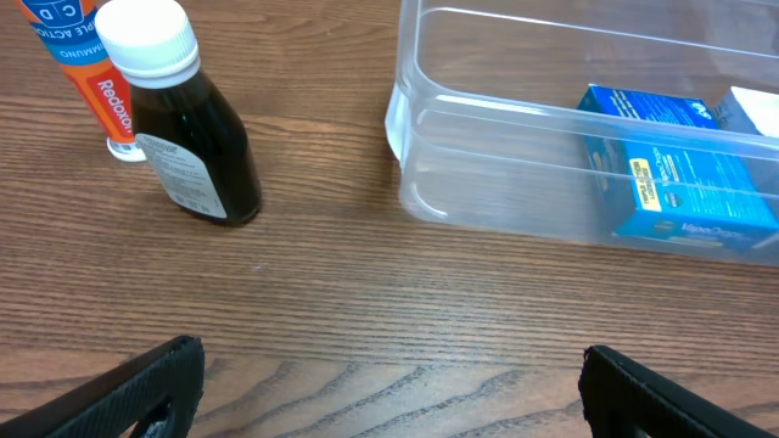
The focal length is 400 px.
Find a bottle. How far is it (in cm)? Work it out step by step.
Position in the image: (188, 127)
Edges: (135, 133), (218, 91)
Span in the image = √((218 − 135)² + (133 − 91)²) = 93 px
True span ≈ 4.0 cm
Depth = focal length × true span / span in the image = 400 × 4.0 / 93 = 17.2 cm
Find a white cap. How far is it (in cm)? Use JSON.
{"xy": [144, 29], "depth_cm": 13.5}
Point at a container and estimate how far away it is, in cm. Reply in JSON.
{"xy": [502, 59], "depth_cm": 33.6}
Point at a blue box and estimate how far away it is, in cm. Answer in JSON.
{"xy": [683, 213], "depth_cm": 19.9}
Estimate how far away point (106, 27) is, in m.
0.134
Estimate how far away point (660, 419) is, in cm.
6.8
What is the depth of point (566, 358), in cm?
19.9
